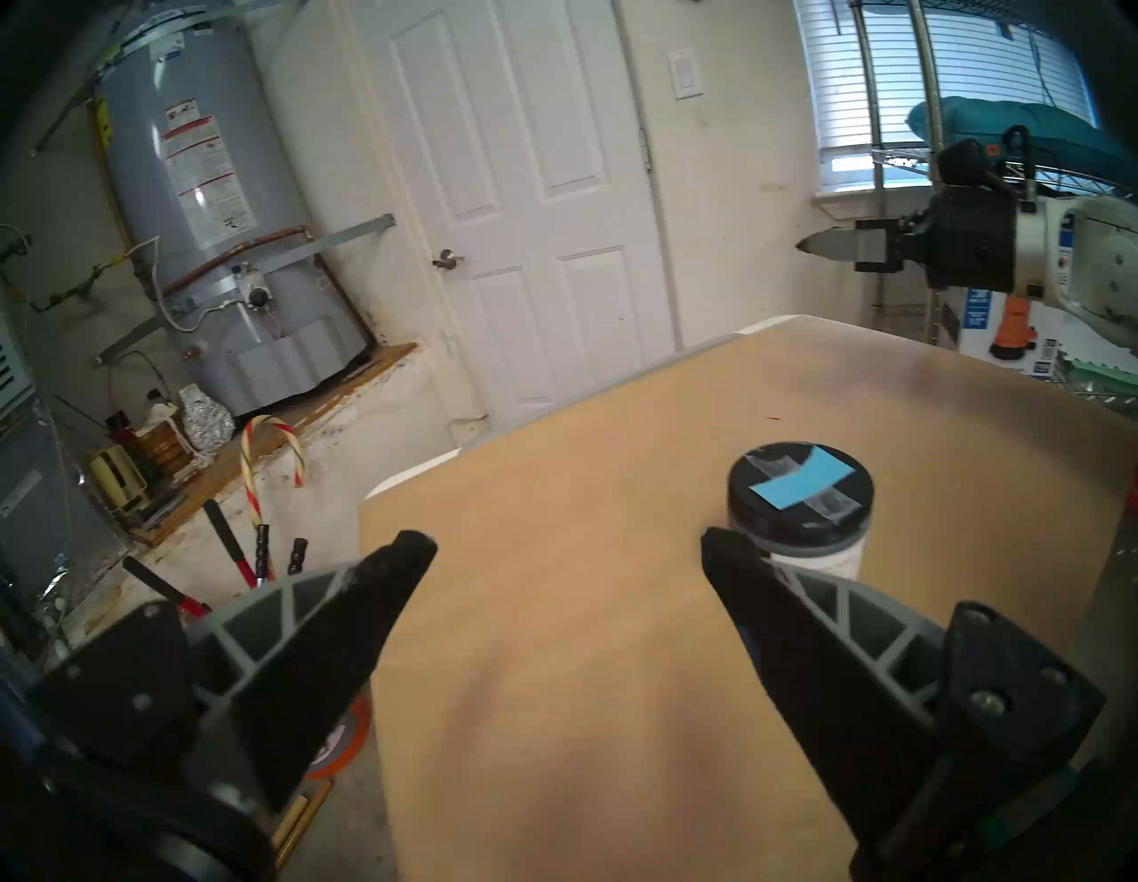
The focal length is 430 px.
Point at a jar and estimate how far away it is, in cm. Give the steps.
Pixel: (800, 511)
Endpoints: (726, 486), (870, 519)
Apparent size = √((870 - 726)² + (519 - 486)²) = 148 px
Real size ≈ 6.8 cm
Distance from the camera = focal length × real size / apparent size = 430 × 6.8 / 148 = 19.8 cm
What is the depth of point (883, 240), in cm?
28.1
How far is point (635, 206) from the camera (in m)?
1.172
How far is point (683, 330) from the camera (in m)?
1.305
